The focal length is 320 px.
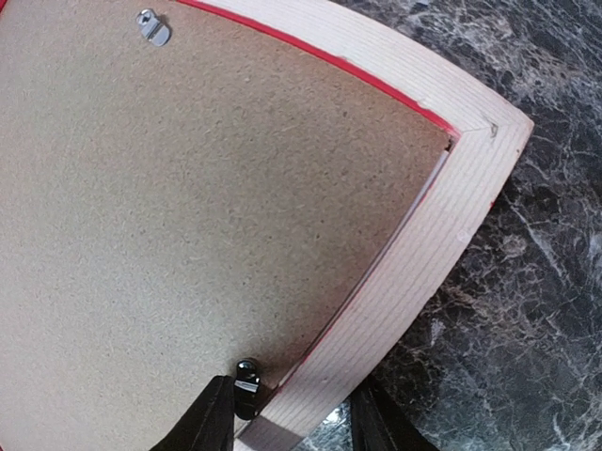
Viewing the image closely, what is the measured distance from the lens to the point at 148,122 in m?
0.10

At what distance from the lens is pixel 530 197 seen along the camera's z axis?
0.08m

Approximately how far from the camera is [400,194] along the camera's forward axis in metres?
0.09

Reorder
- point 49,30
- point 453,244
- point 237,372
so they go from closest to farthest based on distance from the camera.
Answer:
point 453,244, point 237,372, point 49,30

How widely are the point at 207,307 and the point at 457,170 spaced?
0.274 feet

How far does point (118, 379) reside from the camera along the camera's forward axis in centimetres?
11.1

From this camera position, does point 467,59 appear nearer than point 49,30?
Yes

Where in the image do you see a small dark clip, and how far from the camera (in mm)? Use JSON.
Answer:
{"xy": [246, 375], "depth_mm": 96}

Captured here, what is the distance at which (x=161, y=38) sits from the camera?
0.316ft

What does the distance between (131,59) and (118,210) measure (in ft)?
0.19

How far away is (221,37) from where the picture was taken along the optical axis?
92mm

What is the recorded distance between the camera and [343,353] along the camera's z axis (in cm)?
8.4

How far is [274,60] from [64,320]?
0.14 meters

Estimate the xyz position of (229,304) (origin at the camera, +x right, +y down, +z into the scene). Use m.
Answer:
(-0.020, 0.025, 0.097)

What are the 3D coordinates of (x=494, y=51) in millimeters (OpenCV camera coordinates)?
(67, -58, 81)

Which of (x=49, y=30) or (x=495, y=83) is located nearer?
(x=495, y=83)

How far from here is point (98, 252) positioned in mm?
109

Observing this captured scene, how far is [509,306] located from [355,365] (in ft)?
0.18
